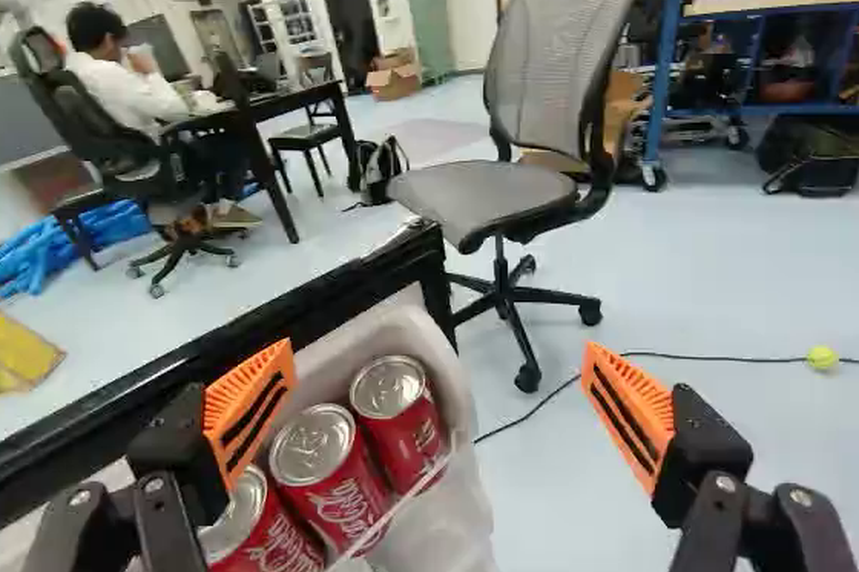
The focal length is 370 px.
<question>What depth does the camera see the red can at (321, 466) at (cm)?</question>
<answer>21</answer>
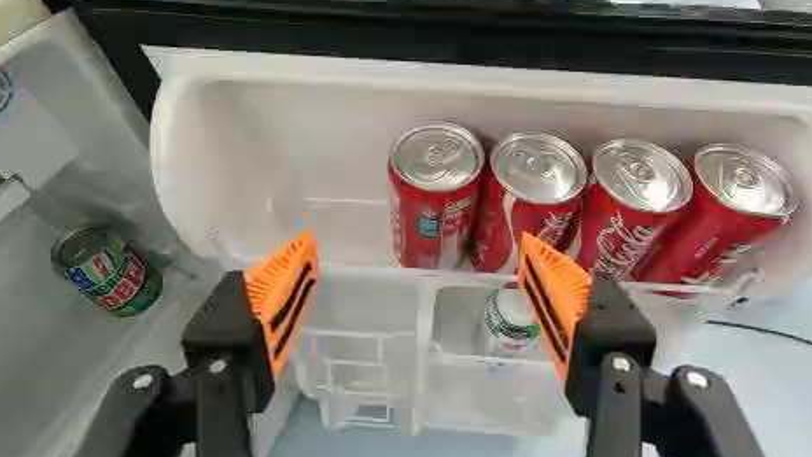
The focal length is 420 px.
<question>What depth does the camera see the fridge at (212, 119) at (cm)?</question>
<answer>25</answer>
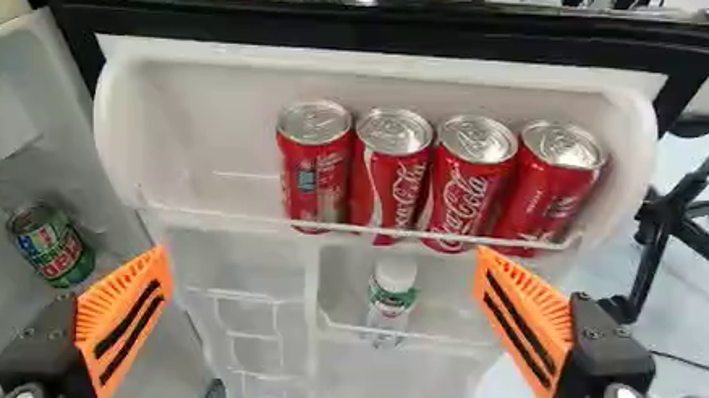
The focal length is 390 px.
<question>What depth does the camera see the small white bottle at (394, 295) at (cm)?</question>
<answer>39</answer>
